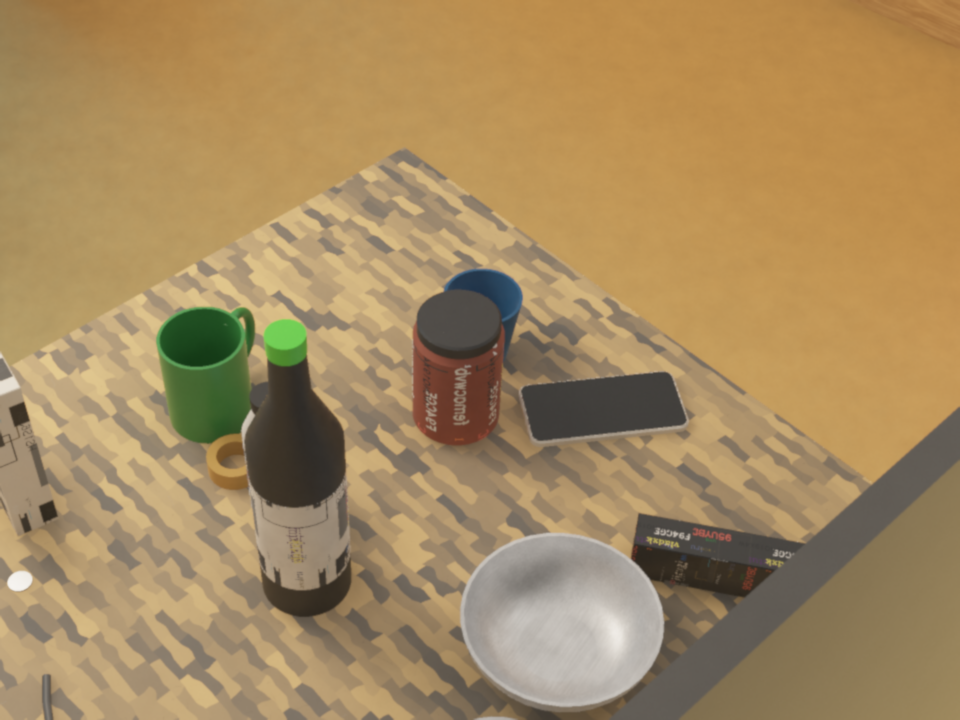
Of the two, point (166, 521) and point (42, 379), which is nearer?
point (166, 521)

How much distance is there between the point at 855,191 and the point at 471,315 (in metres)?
1.902

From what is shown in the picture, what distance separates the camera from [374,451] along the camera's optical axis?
53.04 inches

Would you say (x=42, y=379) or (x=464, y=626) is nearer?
(x=464, y=626)

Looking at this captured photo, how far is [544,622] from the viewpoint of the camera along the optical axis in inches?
48.15

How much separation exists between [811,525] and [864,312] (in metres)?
1.529

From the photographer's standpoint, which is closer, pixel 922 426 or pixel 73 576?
pixel 73 576

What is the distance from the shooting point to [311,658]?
1196 mm

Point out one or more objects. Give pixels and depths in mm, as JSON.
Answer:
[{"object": "bottle", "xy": [298, 483], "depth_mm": 1092}, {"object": "mug", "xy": [211, 389], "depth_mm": 1295}]

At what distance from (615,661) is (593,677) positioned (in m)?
0.023

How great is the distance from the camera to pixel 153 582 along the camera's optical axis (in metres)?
1.241

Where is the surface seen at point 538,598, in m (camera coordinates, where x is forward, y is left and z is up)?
(1.236, -0.049, -0.201)

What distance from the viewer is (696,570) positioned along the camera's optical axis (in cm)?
123.7

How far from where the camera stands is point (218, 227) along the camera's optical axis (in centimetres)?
285.5

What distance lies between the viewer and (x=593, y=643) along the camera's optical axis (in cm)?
121.1

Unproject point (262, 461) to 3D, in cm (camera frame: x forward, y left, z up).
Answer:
(108.8, 16.2, -7.5)

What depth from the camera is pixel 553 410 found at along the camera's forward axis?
1.378 metres

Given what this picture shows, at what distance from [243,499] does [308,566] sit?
0.517ft
